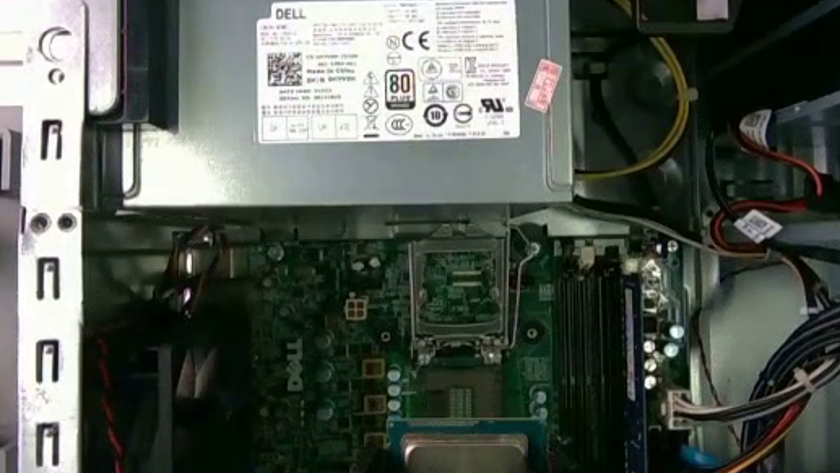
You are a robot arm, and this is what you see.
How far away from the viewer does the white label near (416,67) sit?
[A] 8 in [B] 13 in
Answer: [A]
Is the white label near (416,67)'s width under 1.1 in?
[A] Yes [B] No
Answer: [B]
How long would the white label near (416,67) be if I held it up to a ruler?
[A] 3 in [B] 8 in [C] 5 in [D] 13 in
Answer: [A]
